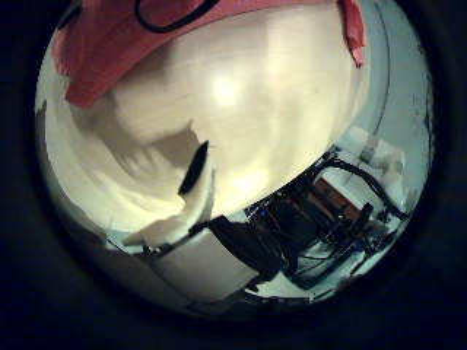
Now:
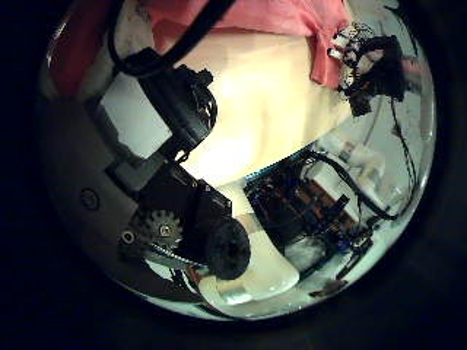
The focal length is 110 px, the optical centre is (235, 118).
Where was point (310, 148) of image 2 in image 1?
[327, 151]
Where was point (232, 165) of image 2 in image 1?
[229, 198]
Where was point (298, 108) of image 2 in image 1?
[328, 97]
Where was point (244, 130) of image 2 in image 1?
[245, 145]
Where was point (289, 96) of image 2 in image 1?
[319, 76]
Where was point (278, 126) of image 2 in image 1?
[303, 128]
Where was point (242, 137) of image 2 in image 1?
[243, 158]
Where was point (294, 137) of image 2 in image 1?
[319, 142]
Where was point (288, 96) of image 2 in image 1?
[318, 76]
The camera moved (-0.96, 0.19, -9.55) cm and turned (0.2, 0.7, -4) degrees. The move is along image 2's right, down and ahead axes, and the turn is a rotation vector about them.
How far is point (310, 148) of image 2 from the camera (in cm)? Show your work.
Match in image 1: (327, 151)
Lens distortion: too large to triangulate
Estimated depth: about 40.5 cm
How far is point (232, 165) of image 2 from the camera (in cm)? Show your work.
Match in image 1: (229, 198)
Lens distortion: too large to triangulate
Estimated depth: about 20.8 cm
